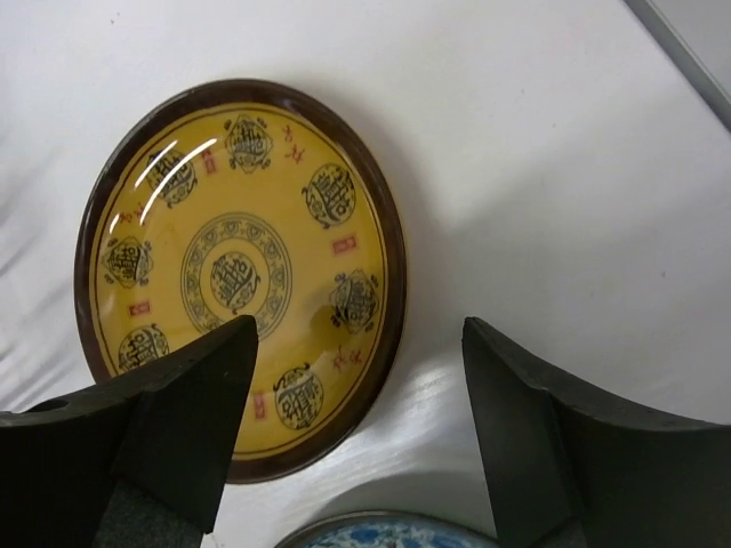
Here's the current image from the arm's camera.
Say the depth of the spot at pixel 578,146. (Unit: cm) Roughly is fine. Its depth is about 14 centimeters.
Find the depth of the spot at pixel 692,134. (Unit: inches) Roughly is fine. Approximately 5 inches.
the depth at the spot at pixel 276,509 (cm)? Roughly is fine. It's 18 centimeters away.
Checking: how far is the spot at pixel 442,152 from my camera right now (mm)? The camera is 157 millimeters from the spot at pixel 442,152.
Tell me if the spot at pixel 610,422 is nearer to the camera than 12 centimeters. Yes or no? Yes
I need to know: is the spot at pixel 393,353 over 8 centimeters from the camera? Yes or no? Yes
